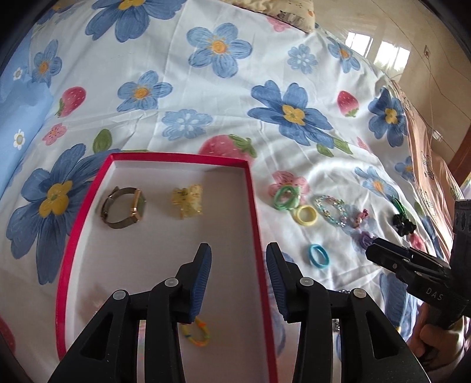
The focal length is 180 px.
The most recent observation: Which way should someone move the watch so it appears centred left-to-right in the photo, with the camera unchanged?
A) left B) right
B)
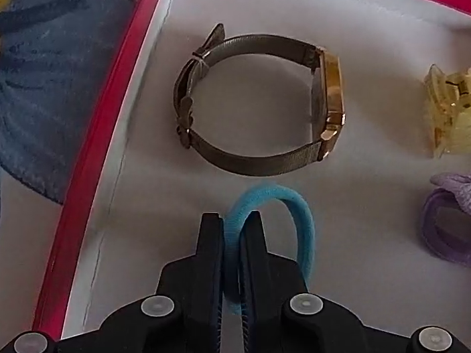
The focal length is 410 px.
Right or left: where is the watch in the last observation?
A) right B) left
A)
